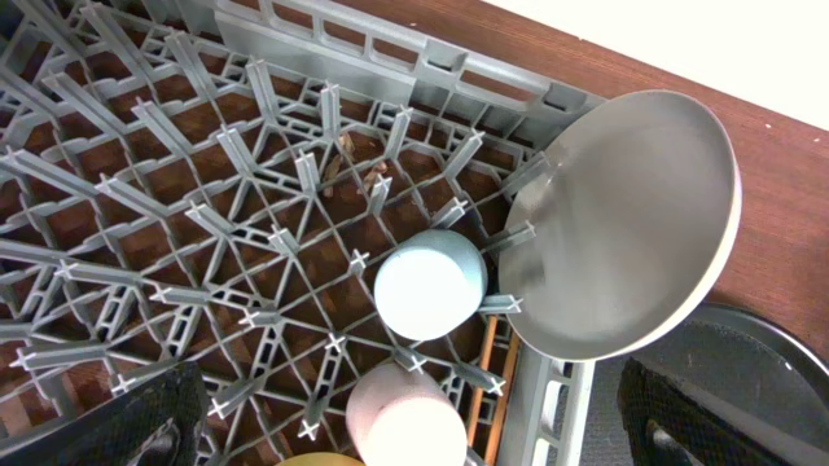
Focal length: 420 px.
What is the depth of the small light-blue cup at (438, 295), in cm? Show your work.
True size ≈ 6.0 cm
Opposite edges: (397, 249), (463, 322)
Size in the image = √((463 - 397)² + (322 - 249)²) = 98 px
Depth = focal length × true size / size in the image = 420 × 6.0 / 98 = 25.7 cm
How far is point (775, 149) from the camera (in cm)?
46.4
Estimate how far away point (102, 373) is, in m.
0.31
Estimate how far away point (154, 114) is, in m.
0.29
